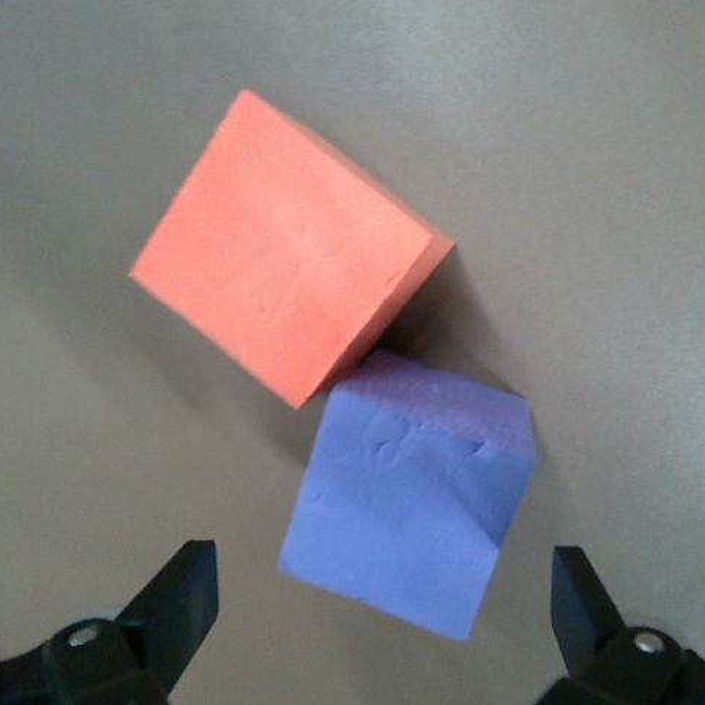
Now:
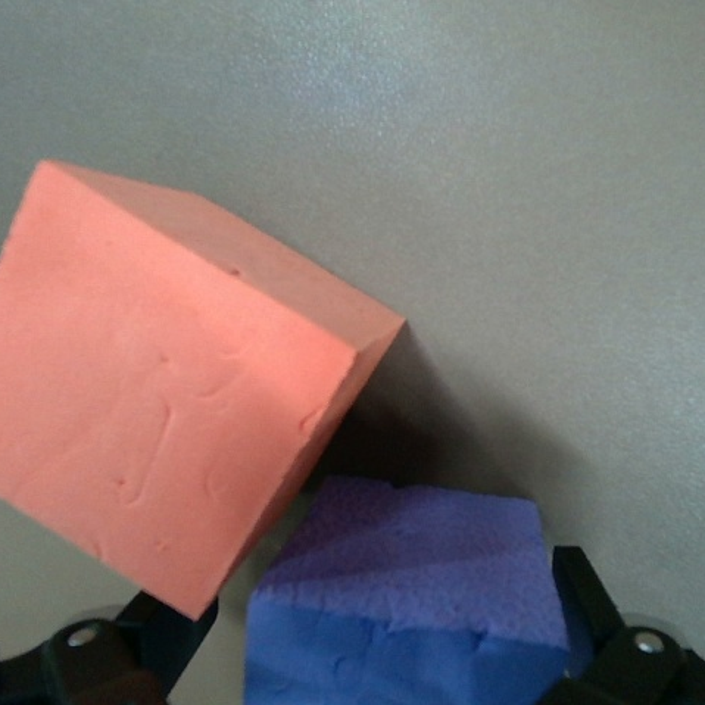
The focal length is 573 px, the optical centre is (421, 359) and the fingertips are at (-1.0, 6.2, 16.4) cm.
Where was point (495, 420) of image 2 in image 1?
[509, 332]
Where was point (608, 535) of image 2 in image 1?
[576, 453]
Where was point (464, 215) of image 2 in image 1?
[508, 169]
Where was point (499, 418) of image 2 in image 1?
[512, 331]
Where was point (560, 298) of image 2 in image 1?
[572, 239]
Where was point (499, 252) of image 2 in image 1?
[531, 200]
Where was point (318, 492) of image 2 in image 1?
[375, 360]
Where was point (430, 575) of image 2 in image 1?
[449, 411]
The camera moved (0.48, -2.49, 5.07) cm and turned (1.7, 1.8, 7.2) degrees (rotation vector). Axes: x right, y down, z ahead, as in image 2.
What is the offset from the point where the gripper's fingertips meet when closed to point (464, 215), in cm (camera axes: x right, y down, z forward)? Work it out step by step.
Match in image 1: (508, 169)
Lens distortion: small
With the camera's turn undone = (508, 169) rotated by (-1.7, -1.8, -7.2) degrees = (466, 180)
Shift in y = 180 − 215 = -35 px
Pixels from centre = 180 − 359 = -179 px
Depth = (focal length × move down − pixels from centre × move ahead) ÷ shift = (573 × (-2.49) − (-179) × 5.07) ÷ (-35) = (-1426.77 − (-907.53)) ÷ (-35) = -519.24 ÷ (-35) = 14.8 cm
Right of the camera = (x − centre x) × depth ÷ focal length = (464 − 421) × 14.8 ÷ 573 = 1.1 cm
Down from the camera = (y − centre y) × depth ÷ focal length = (215 − 359) × 14.8 ÷ 573 = -3.7 cm
From the fingertips = (right, down, depth) − fingertips = (1.1, -3.7, 14.8) − (-1.0, 6.2, 16.4) = (2.1, -9.9, -1.6) cm
Between the fingers? no
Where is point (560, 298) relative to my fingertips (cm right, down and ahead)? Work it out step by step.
Match in image 1: (572, 239)
Lens distortion: small
With the camera's turn undone = (572, 239) rotated by (-1.7, -1.8, -7.2) degrees = (537, 241)
Shift in y = 241 − 298 = -57 px
Pixels from centre = 241 − 359 = -118 px
Depth = (focal length × move down − pixels from centre × move ahead) ÷ shift = (573 × (-2.49) − (-118) × 5.07) ÷ (-57) = (-1426.77 − (-598.26)) ÷ (-57) = -828.51 ÷ (-57) = 14.5 cm
Right of the camera = (x − centre x) × depth ÷ focal length = (560 − 421) × 14.5 ÷ 573 = 3.5 cm
Down from the camera = (y − centre y) × depth ÷ focal length = (298 − 359) × 14.5 ÷ 573 = -1.5 cm
From the fingertips = (right, down, depth) − fingertips = (3.5, -1.5, 14.5) − (-1.0, 6.2, 16.4) = (4.5, -7.7, -1.9) cm
Between the fingers? no
